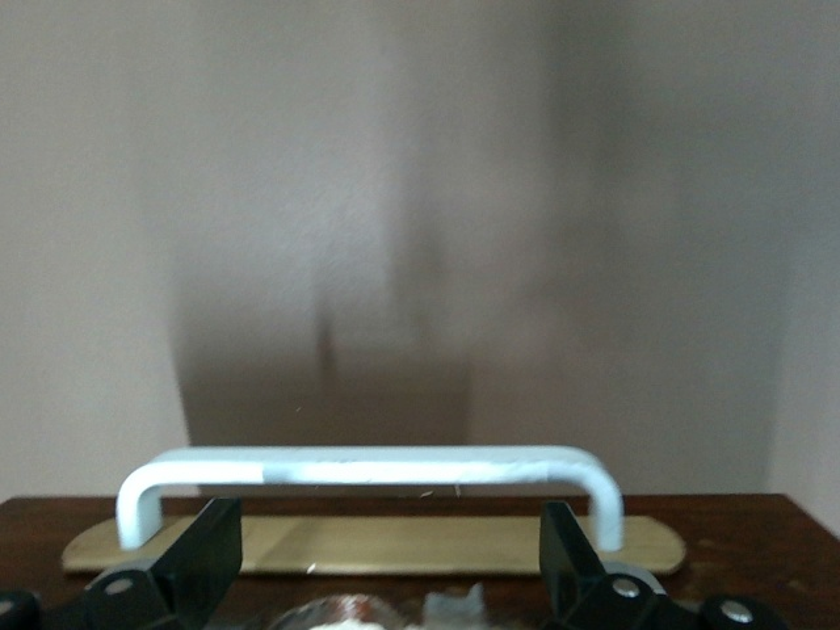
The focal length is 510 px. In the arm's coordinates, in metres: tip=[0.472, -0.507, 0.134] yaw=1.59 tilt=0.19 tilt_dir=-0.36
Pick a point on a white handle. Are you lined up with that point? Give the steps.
White handle: pixel (208, 465)
Spot straight below the gripper: (398, 484)
Offset right in the picture: about -0.063 m
Offset up in the picture: about 0.013 m
Picture right, in the arm's axes = (cos(yaw), sin(yaw)) = (cos(1.59), sin(1.59)) = (-0.019, 1.000)
Picture up, in the arm's axes = (-sin(yaw), cos(yaw)) = (-1.000, -0.019)
Move = offset right * picture right + offset up * picture up = -0.063 * (-0.019, 1.000) + 0.013 * (-1.000, -0.019) = (-0.012, -0.063) m
Target = tip + move = (0.472, -0.507) + (-0.012, -0.063) = (0.460, -0.570) m
Distance to move = sqrt((-0.012)^2 + (-0.063)^2) = 0.064 m
Lined up (within 0.02 m)? 0.064 >= 0.02, so no
